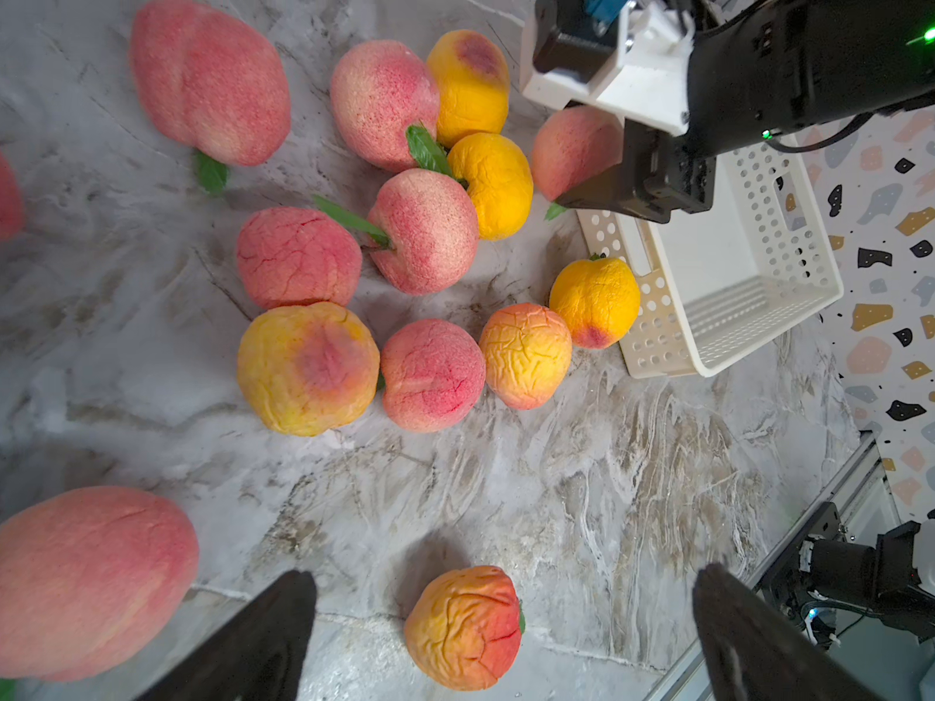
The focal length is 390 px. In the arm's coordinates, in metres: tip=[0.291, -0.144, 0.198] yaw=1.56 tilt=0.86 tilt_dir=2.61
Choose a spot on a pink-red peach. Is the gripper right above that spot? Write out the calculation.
Pink-red peach: pixel (208, 71)
Where the gripper would land: (357, 515)
Error right in the picture ≈ -0.101 m
Error up in the picture ≈ 0.203 m
Picture right, in the arm's axes = (cos(yaw), sin(yaw)) = (cos(1.56), sin(1.56)) = (0.011, 1.000)
Picture up, in the arm's axes = (-sin(yaw), cos(yaw)) = (-1.000, 0.011)
Move = error right × picture right + error up × picture up = -0.101 × (0.011, 1.000) + 0.203 × (-1.000, 0.011) = (-0.204, -0.099) m
New position = tip + move = (0.291, -0.144) + (-0.204, -0.099) = (0.087, -0.243) m
Distance to move = √((-0.204)² + (-0.099)²) = 0.227 m
Lined up (within 0.02 m)? 0.227 ≥ 0.02, so no
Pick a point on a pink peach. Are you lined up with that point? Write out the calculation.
Pink peach: pixel (383, 85)
Where the gripper would land: (357, 515)
Error right in the picture ≈ -0.020 m (measured in the arm's xy plane; from this camera angle, the point appears right of the landing spot)
Error up in the picture ≈ 0.236 m
Picture right, in the arm's axes = (cos(yaw), sin(yaw)) = (cos(1.56), sin(1.56)) = (0.011, 1.000)
Picture up, in the arm's axes = (-sin(yaw), cos(yaw)) = (-1.000, 0.011)
Move = error right × picture right + error up × picture up = -0.020 × (0.011, 1.000) + 0.236 × (-1.000, 0.011) = (-0.236, -0.017) m
New position = tip + move = (0.291, -0.144) + (-0.236, -0.017) = (0.055, -0.161) m
Distance to move = √((-0.236)² + (-0.017)²) = 0.237 m
Lined up (within 0.02 m)? 0.237 ≥ 0.02, so no
